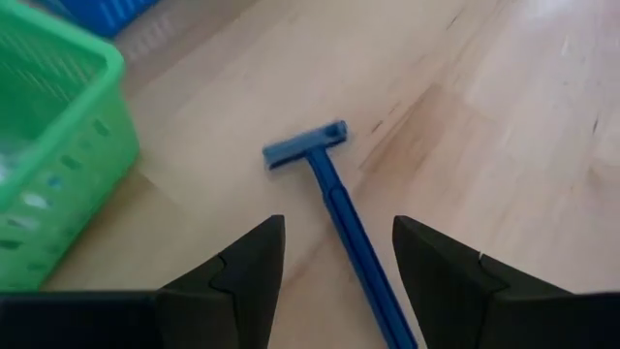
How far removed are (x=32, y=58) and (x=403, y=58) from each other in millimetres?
168

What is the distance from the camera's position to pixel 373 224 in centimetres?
14.4

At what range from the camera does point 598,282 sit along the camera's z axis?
0.15 metres

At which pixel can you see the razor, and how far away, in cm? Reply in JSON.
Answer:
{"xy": [334, 207], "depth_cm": 12.8}

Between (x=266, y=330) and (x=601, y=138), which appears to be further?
(x=601, y=138)

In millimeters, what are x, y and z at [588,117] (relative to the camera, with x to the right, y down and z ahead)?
(159, -34, 179)

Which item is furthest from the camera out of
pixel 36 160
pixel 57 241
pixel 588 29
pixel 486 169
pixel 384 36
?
pixel 588 29

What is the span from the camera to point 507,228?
15.0 centimetres

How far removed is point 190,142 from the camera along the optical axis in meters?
0.15

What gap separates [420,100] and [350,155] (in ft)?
0.18

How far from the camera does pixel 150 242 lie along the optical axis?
0.13 meters

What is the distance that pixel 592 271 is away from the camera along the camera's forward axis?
5.80 inches

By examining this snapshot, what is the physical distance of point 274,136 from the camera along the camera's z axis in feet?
0.51

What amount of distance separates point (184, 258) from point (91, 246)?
1.49 inches

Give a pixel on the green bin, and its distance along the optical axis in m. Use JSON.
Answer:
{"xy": [58, 145], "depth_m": 0.087}

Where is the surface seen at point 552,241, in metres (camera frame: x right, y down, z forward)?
(0.116, 0.031, 0.151)

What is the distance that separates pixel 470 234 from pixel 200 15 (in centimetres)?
18.3

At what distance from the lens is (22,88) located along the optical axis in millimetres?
130
